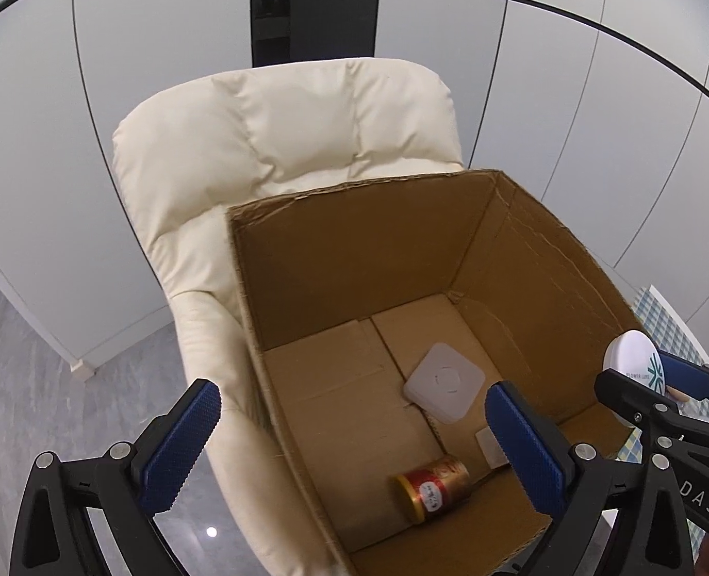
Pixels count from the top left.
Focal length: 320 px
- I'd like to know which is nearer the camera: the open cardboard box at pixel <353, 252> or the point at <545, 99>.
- the open cardboard box at pixel <353, 252>
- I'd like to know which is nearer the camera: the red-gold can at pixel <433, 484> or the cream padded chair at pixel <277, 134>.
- the red-gold can
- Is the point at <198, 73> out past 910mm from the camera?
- no
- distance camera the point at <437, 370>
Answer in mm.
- 360mm
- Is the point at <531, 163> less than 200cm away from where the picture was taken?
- yes
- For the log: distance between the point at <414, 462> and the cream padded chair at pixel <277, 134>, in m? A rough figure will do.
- 0.44m
